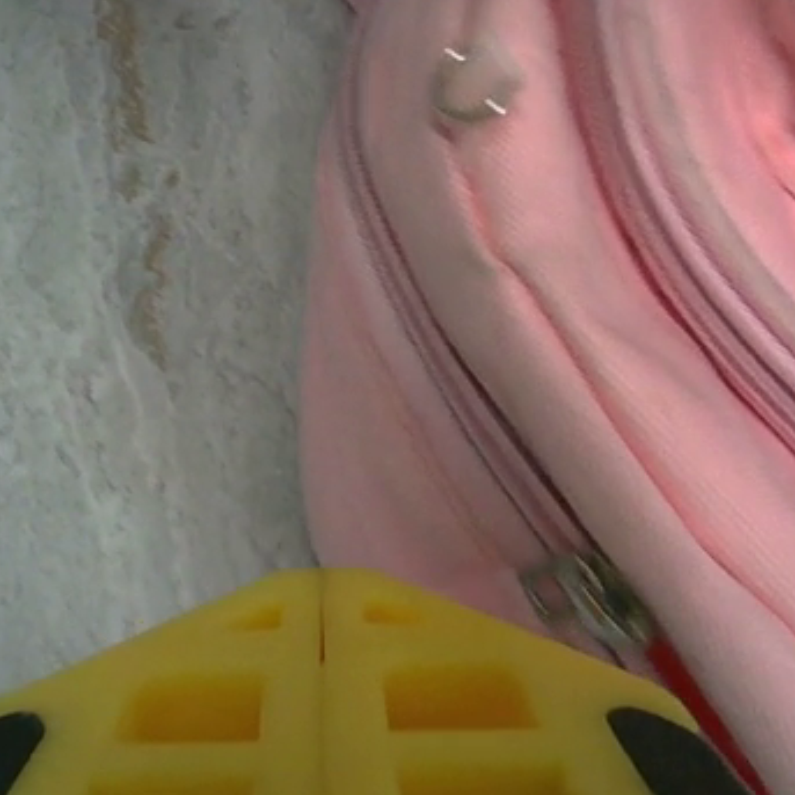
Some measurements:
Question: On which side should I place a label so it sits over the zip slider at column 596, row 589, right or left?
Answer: right

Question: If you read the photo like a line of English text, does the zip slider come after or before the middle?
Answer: after

